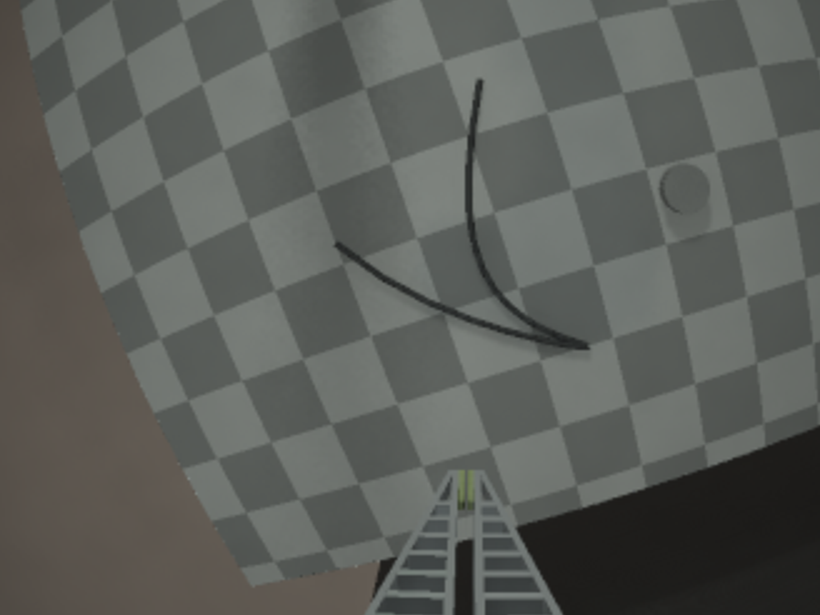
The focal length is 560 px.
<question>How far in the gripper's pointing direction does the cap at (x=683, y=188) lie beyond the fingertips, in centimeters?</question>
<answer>23.7 cm</answer>
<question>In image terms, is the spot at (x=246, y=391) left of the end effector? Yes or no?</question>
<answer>Yes</answer>
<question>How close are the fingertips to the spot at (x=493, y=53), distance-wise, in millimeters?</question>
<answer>310 mm</answer>
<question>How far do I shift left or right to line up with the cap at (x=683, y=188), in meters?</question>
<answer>0.156 m to the right</answer>
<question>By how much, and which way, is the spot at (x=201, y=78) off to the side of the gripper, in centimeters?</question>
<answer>20.6 cm to the left</answer>
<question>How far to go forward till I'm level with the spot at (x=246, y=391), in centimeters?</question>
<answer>24.0 cm</answer>
